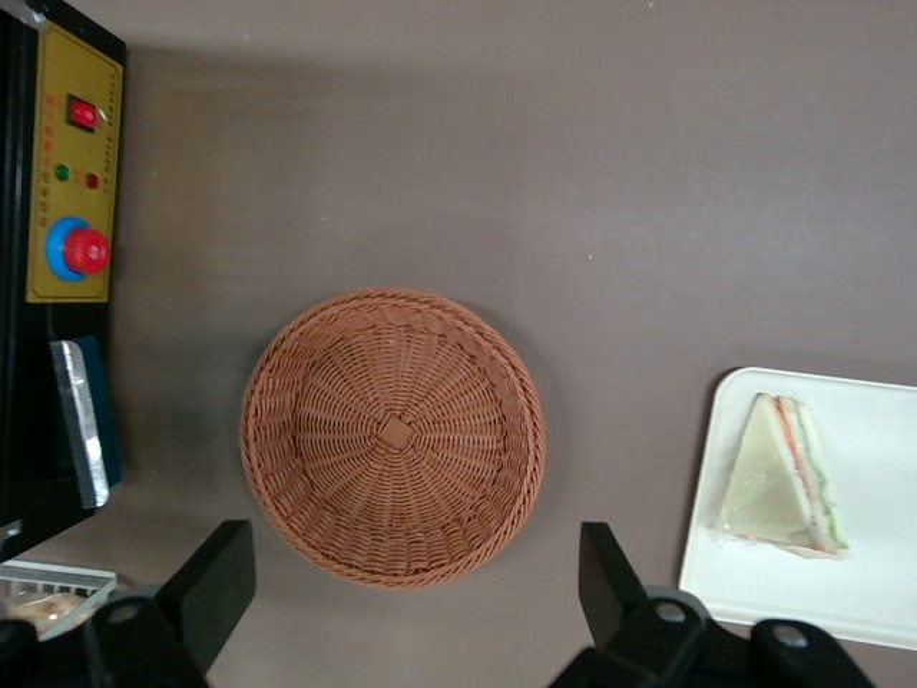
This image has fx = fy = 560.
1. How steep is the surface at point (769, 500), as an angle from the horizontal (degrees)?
Around 71°.
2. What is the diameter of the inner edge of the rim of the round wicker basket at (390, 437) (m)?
Around 0.274 m.
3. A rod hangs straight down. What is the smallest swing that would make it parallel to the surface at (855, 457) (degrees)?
Around 89°.
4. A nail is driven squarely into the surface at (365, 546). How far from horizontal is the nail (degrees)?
Around 38°.
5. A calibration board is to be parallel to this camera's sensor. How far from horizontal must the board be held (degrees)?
Around 8°.
